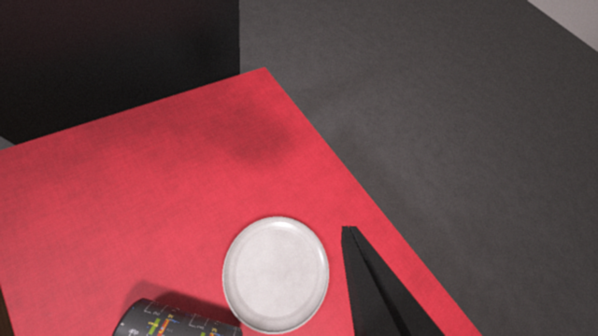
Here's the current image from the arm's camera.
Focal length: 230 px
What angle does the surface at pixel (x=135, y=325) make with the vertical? ~79°
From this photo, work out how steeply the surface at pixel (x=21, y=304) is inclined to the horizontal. ~0°
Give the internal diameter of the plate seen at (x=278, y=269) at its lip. ~6.0 inches
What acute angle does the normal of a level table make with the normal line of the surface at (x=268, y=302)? ~0°
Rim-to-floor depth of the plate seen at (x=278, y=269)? ~0.4 inches
